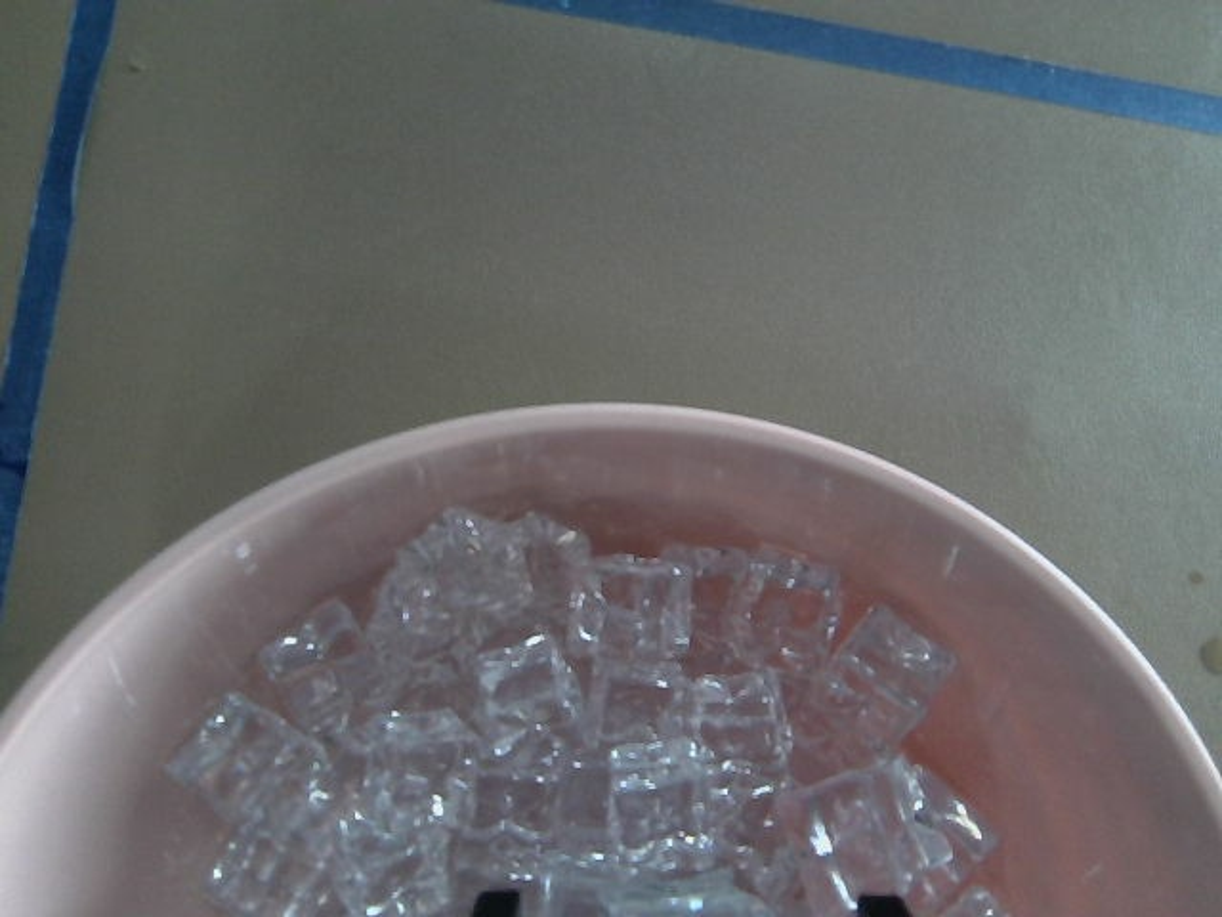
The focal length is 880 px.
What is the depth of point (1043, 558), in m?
0.228
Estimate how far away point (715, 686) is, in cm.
18.1
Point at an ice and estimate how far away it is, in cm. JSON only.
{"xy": [659, 778], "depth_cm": 17.7}
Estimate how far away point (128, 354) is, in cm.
21.8
